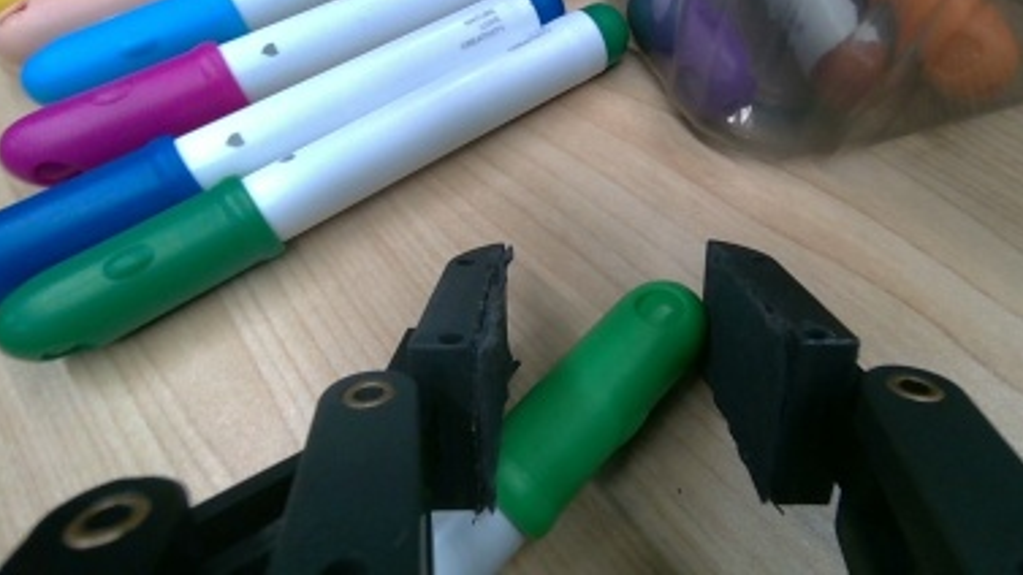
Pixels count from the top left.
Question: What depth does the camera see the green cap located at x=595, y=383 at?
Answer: Around 9.4cm.

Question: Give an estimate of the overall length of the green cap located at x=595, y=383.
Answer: Around 3.9cm.

